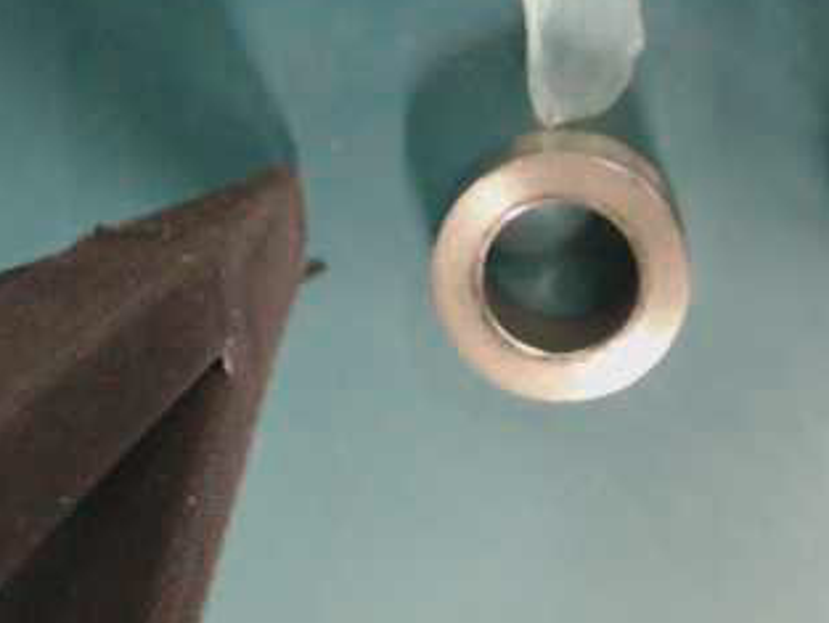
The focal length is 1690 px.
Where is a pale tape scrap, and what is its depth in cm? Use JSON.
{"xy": [578, 30], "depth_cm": 15.7}
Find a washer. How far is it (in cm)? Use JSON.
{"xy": [562, 261], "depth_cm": 16.4}
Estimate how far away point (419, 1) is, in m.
0.156
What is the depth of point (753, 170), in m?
0.161
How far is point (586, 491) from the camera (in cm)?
17.0
